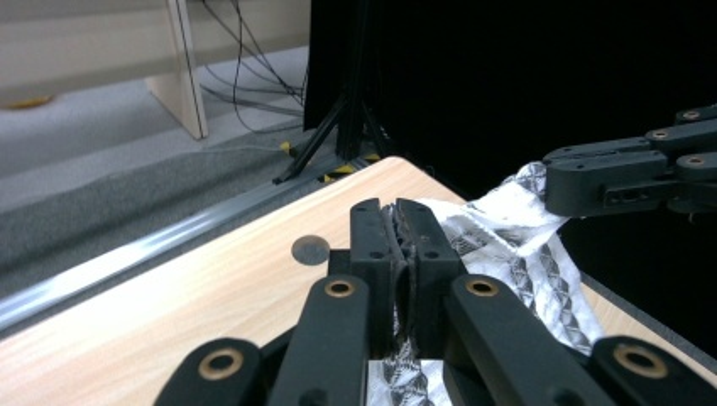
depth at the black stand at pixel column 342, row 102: 1413 millimetres
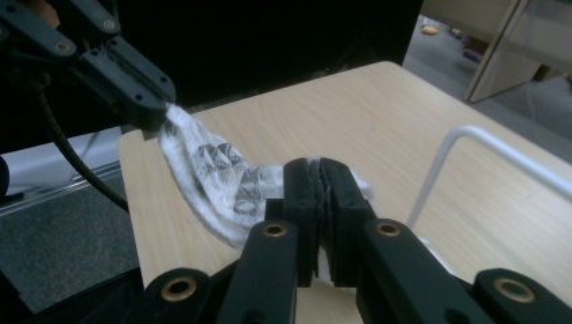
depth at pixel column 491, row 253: 335 millimetres
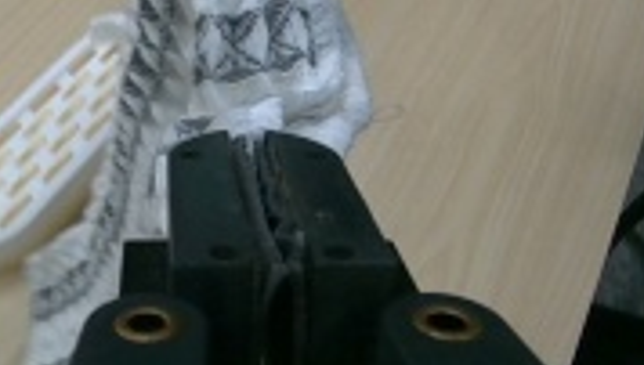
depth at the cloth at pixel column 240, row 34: 150 millimetres
